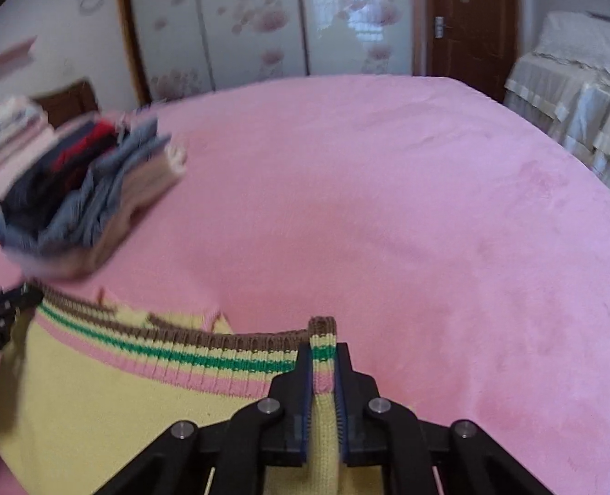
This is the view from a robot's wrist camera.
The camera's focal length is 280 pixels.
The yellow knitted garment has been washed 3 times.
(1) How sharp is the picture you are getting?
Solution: It is rather soft, with the pile of clothes on the left noticeably blurred.
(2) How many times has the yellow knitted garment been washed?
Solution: 3 times
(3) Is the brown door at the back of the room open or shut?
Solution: It looks shut.
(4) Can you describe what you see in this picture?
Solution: A black gripper holds the striped ribbed edge of a yellow knitted garment over a large pink-covered surface, with a pile of folded clothes to the left and a wooden door and floral panels in the background.
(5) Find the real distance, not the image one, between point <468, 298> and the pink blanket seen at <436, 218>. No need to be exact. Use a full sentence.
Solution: A straight line from point <468, 298> to the pink blanket seen at <436, 218> would be 95 millimeters long.
